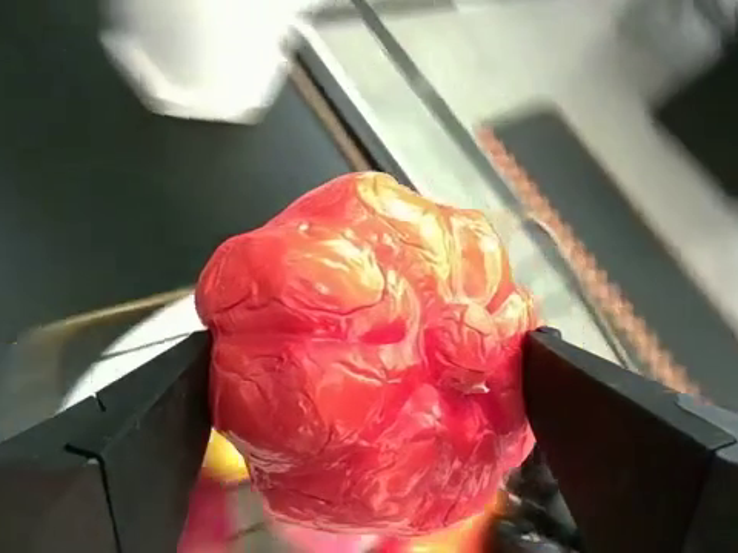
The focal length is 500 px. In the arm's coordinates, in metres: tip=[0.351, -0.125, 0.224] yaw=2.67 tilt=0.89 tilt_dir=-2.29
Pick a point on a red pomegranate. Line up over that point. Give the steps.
Red pomegranate: at (366, 346)
Spot straight below the gripper: (382, 357)
Offset right in the image ≈ -0.008 m
Offset up in the image ≈ -0.003 m
Image right, in the arm's axes = (cos(yaw), sin(yaw)) = (cos(2.67), sin(2.67)) = (-0.891, 0.454)
Image up, in the arm's axes = (-sin(yaw), cos(yaw)) = (-0.454, -0.891)
Move = offset right × image right + offset up × image up = -0.008 × (-0.891, 0.454) + (-0.003) × (-0.454, -0.891) = (0.008, -0.001) m
New position = tip + move = (0.351, -0.125) + (0.008, -0.001) = (0.359, -0.126) m
Distance to move = √(0.008² + (-0.001)²) = 0.008 m
Already lined up (within 0.02 m)? 0.008 < 0.02, so yes
